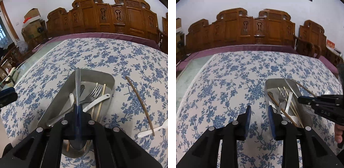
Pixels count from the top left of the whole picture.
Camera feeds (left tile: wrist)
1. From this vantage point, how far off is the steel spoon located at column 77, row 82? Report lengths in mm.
143 mm.
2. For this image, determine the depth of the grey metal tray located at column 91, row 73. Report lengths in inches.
9.1 in.
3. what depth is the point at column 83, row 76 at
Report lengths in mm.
248 mm.
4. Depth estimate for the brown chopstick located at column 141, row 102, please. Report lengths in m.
0.178 m.
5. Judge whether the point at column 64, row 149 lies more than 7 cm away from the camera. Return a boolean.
True
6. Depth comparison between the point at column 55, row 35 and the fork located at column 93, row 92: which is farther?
The point at column 55, row 35.
